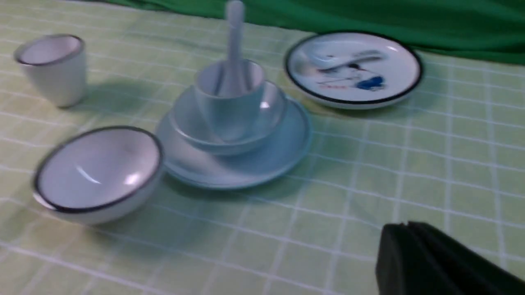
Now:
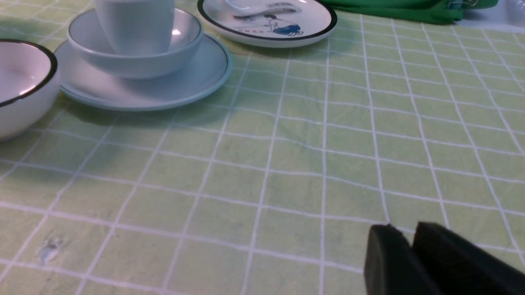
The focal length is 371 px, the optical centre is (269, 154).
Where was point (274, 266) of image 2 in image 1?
out of view
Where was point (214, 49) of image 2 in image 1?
[294, 115]
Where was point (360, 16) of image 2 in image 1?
[450, 60]
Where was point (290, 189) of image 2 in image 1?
[357, 278]
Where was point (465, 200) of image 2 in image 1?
out of view
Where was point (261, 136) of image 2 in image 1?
[333, 214]
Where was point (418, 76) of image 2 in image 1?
[508, 140]
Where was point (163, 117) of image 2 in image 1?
[246, 190]
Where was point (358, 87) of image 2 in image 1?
[438, 155]
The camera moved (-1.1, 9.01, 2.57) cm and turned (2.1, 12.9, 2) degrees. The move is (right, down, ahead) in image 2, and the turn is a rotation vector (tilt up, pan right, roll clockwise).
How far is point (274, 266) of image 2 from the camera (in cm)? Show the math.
Match in image 1: out of view, so can't triangulate
Depth ~ 25.1 cm
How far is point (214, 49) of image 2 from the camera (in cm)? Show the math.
Match in image 1: (294, 115)
Lens distortion: small
With the camera's turn undone = (294, 115) rotated by (-2.1, -12.9, -2) degrees = (209, 129)
Parallax in y = 129 - 49 = 80 px
Pixels from centre = 129 - 154 = -25 px
Depth = (focal length * move down - pixels from centre * move ahead) / parallax = (371 * 9.01 - (-25) * 2.57) / 80 = (3342.71 - (-64.25)) / 80 = 3406.96 / 80 = 42.6 cm
